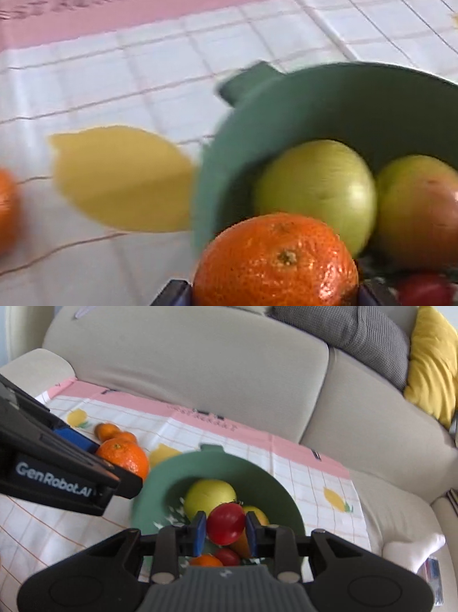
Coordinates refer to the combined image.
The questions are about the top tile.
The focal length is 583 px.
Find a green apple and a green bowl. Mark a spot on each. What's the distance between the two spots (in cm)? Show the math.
Green apple: pixel (317, 185), depth ≈ 28.1 cm
Green bowl: pixel (434, 96), depth ≈ 31.8 cm
Offset in the image plane ≈ 8.4 cm
Depth offset = 31.8 - 28.1 = 3.7 cm
Distance = √(offset in the image plane² + depth offset²) = √(8.4² + 3.7²) = 9.2 cm
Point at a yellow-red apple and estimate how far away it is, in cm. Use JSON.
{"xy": [426, 209], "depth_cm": 29.2}
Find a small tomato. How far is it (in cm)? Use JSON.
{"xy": [422, 291], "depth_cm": 29.8}
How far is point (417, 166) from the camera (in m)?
0.304
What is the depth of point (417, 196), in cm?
29.4
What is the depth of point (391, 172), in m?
0.308
